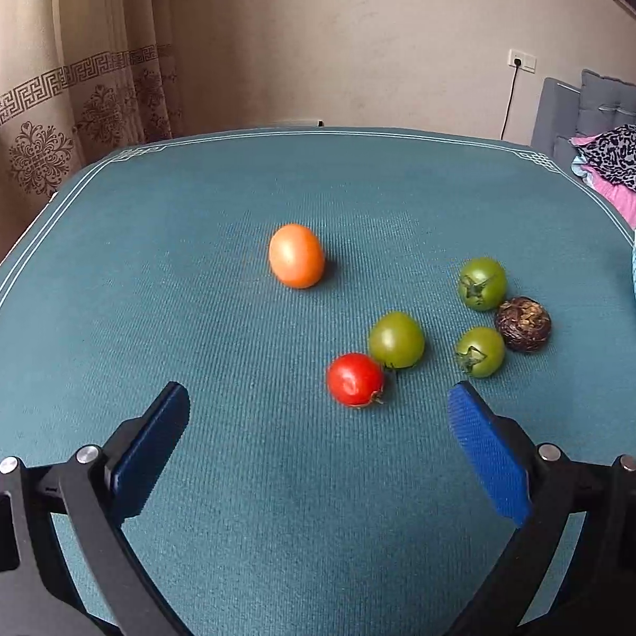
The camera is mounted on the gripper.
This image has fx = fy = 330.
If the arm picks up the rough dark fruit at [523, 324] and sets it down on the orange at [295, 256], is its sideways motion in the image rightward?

no

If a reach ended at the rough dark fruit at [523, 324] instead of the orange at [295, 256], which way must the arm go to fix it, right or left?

left

